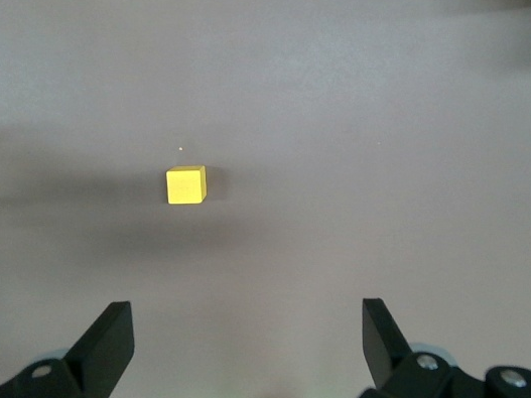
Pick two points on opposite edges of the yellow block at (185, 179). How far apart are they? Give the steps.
Real span ≈ 5.3 cm
Edge pixels: (185, 166), (187, 202)
Span in the image = √((187 - 185)² + (202 - 166)²) = 36 px
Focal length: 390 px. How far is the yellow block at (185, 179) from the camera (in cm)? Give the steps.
Depth = focal length · real span / span in the image = 390 · 5.3 / 36 = 57.4 cm
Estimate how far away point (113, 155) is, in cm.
61.4
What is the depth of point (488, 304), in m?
0.656
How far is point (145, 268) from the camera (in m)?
0.642
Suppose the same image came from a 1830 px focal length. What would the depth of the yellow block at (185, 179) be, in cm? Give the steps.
Depth = focal length · real span / span in the image = 1830 · 5.3 / 36 = 269.4 cm
